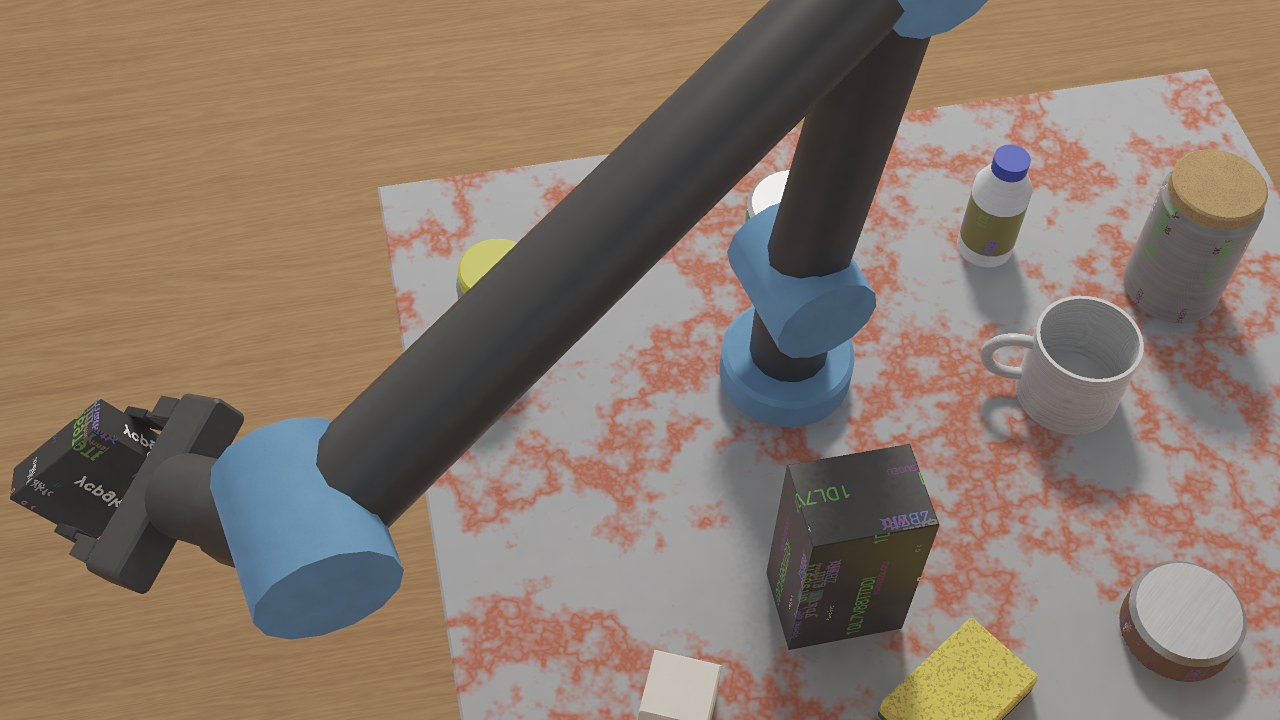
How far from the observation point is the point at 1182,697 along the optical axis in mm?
1154

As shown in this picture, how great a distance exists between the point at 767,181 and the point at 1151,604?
1.578ft

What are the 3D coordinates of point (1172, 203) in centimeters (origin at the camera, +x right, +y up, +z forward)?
(42.4, 12.5, 126.5)

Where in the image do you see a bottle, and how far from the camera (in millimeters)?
(996, 208), 1318 millimeters

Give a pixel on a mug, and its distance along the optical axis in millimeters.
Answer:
[1082,351], 1319 millimeters

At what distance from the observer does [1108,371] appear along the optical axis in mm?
1309

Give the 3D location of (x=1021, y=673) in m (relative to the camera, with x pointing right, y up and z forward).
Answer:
(0.273, -0.224, 1.136)

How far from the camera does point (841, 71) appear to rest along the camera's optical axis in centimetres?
92.3

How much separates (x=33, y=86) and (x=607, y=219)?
6.470 ft

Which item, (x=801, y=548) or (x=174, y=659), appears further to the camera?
(x=174, y=659)

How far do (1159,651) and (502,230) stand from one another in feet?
2.102

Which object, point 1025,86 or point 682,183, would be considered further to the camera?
point 1025,86

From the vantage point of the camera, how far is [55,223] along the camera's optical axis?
239.8 centimetres

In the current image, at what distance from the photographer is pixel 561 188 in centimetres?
142.0

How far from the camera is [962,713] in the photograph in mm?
1117

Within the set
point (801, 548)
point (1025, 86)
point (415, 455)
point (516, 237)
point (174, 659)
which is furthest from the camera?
point (1025, 86)

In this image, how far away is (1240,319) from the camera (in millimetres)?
1353

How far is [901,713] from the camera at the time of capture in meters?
1.116

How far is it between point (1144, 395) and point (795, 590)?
0.386m
